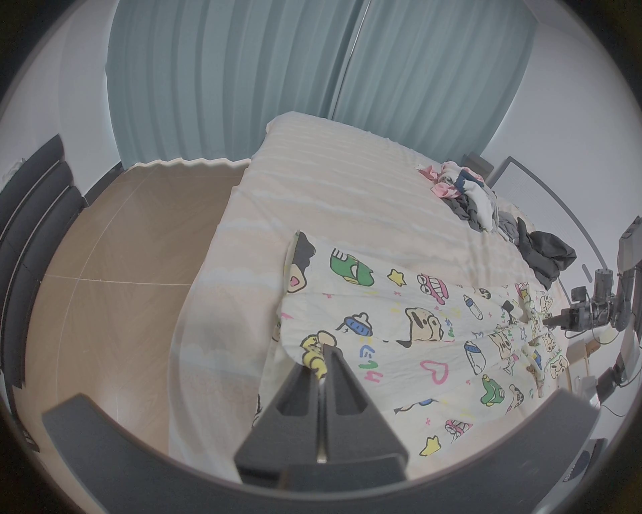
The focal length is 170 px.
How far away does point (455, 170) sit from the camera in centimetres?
50.6

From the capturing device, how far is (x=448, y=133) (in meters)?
1.121

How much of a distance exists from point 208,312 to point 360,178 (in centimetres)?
37.9

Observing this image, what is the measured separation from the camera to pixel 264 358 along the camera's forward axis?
4.58 inches

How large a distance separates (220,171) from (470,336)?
140.3 cm

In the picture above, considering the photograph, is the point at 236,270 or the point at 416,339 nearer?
the point at 416,339

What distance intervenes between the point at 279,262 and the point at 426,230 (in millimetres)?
279

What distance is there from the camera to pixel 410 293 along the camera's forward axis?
0.160m

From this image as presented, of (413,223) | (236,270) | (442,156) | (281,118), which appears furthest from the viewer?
(442,156)

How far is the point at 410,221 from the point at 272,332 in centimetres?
30.0

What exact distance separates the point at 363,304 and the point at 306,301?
0.150 feet

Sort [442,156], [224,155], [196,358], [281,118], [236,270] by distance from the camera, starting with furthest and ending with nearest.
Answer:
1. [442,156]
2. [224,155]
3. [281,118]
4. [236,270]
5. [196,358]

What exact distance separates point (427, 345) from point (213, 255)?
0.228 m

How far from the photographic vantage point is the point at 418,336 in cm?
12.3

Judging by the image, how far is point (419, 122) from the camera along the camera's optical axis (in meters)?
1.055

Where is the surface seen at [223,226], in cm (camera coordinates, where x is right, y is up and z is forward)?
(-12.5, 4.0, 20.5)

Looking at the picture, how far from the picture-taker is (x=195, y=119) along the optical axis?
813mm

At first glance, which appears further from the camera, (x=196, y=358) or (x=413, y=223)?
(x=413, y=223)

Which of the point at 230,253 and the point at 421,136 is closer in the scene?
the point at 230,253

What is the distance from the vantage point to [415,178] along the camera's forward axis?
506 mm

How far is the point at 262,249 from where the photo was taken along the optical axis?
0.181 meters

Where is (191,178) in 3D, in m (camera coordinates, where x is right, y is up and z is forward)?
(-0.843, 0.510, 0.910)

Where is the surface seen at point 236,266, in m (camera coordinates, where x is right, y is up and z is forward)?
(-0.084, -0.009, 0.163)
